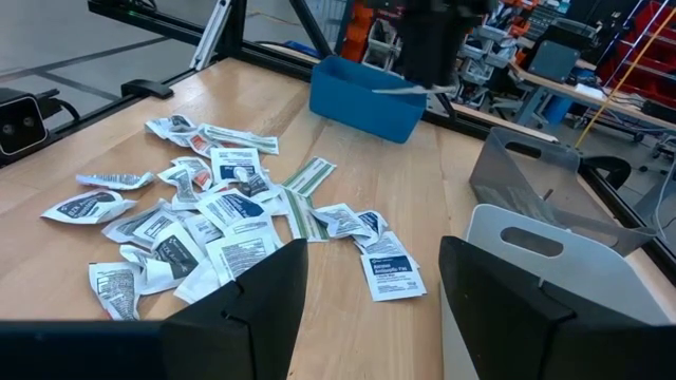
Suppose I mirror this picture across its horizontal axis. Would the white packet at (97, 206) then appear on the right or left? Format: JSON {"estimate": "left"}
Seen from the camera, to align the gripper with the white packet at (97, 206), should I move the gripper right or left? Format: JSON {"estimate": "left"}
